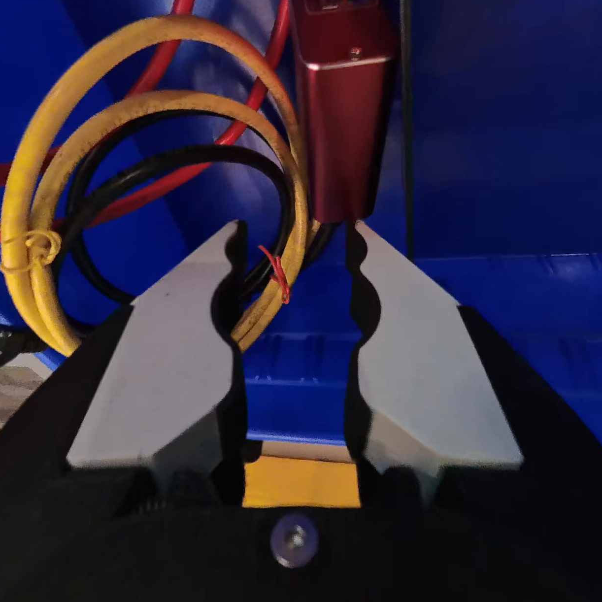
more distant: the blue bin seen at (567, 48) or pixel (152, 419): The blue bin seen at (567, 48)
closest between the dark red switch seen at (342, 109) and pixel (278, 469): The dark red switch seen at (342, 109)
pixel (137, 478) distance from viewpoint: 63 millimetres
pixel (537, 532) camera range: 57 millimetres
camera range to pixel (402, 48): 102 millimetres
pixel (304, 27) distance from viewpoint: 95 millimetres
